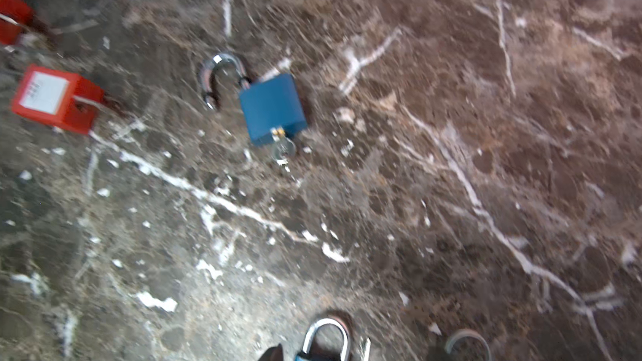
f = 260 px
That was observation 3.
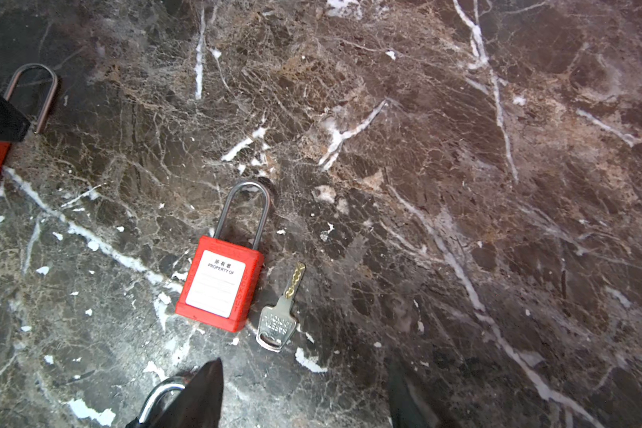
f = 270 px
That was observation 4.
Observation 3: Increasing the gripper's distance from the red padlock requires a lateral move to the right.
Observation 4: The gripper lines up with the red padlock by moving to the left.
